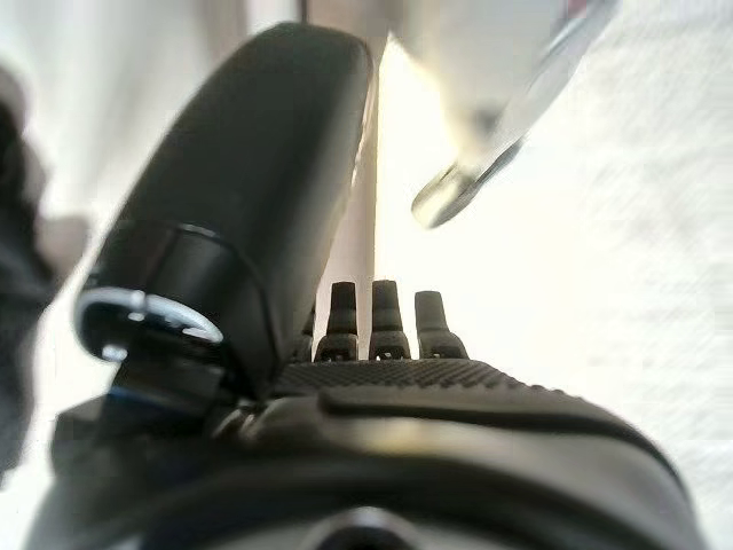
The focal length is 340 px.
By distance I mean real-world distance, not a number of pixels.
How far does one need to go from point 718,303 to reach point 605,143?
0.875 feet

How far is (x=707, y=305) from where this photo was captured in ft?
1.524

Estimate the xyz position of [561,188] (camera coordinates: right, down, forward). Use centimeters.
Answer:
(31.6, -12.0, 49.1)

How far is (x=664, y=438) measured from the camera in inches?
21.30

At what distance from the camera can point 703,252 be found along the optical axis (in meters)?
0.449

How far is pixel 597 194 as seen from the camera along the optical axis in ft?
1.564

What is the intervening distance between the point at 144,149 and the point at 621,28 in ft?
1.870

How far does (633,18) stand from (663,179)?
0.201 m

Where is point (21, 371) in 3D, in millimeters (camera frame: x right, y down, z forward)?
(-268, 83, 289)

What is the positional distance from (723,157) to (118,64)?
0.679 metres

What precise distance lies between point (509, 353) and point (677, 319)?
229mm

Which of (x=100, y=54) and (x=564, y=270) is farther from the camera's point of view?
(x=564, y=270)

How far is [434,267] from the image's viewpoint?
0.597 m

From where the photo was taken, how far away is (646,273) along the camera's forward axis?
18.95 inches

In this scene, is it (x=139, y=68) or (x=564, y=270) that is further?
(x=564, y=270)

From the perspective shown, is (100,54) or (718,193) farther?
(718,193)

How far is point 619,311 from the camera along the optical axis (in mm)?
509

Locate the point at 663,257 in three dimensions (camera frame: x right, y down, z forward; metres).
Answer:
(0.445, -0.021, 0.469)

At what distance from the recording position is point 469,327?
1.988 feet

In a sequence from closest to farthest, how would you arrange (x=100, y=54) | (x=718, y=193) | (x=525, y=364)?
(x=100, y=54), (x=718, y=193), (x=525, y=364)

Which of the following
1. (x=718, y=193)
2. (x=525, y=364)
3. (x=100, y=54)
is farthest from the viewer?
(x=525, y=364)

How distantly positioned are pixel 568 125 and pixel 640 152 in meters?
0.095

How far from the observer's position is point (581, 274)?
1.684ft
